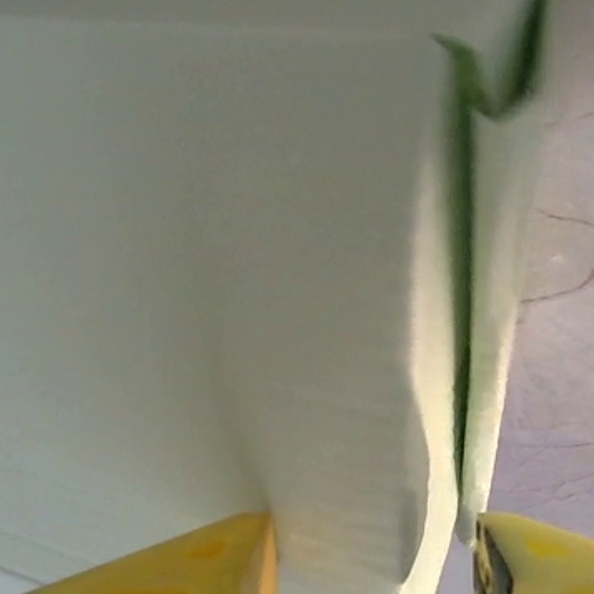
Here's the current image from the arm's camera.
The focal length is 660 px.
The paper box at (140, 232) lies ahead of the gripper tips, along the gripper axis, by 1 centimeter.
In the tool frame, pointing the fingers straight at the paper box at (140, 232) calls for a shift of 3 centimeters to the left and 4 centimeters up.
